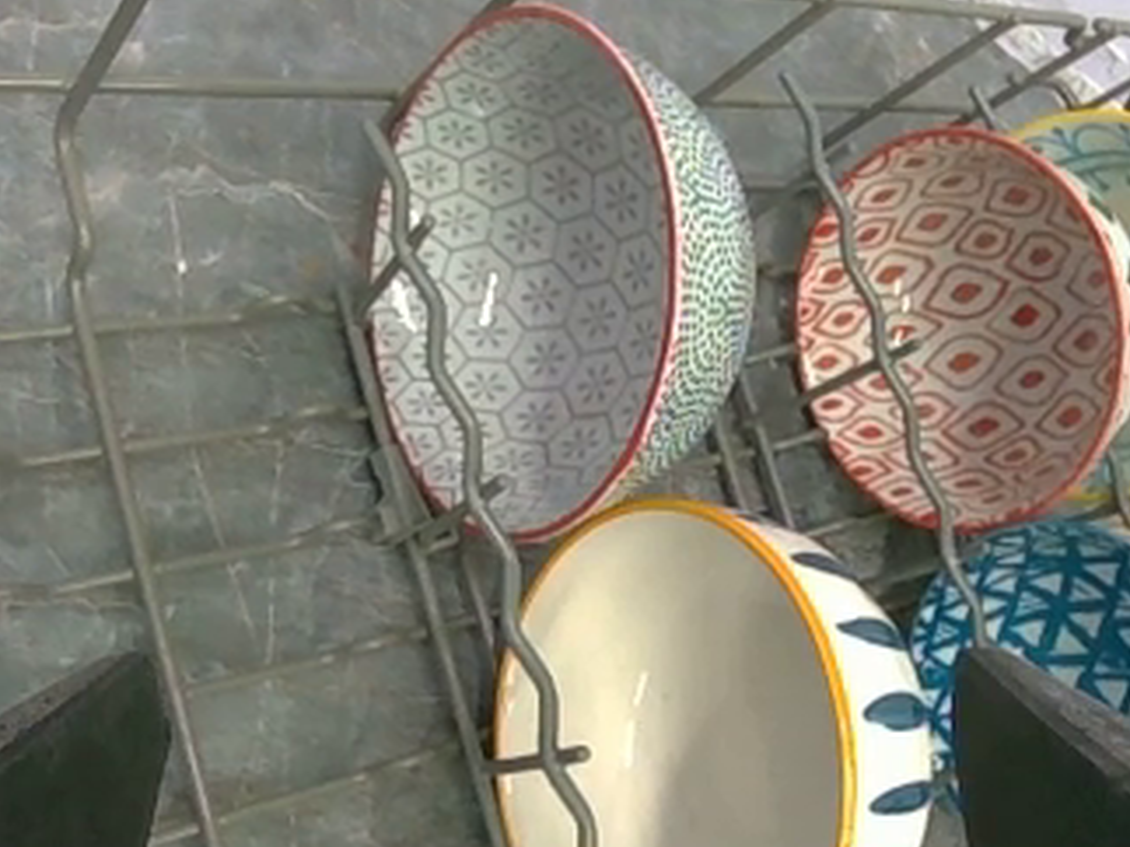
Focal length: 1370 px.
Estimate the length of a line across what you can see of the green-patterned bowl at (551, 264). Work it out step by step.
Actual span ≈ 11.0 cm
Edge pixels: (536, 542), (588, 23)
Span in the image = √((588 - 536)² + (542 - 23)²) = 522 px
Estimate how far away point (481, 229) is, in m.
0.340
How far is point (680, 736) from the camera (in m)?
0.299
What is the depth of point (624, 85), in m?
0.266
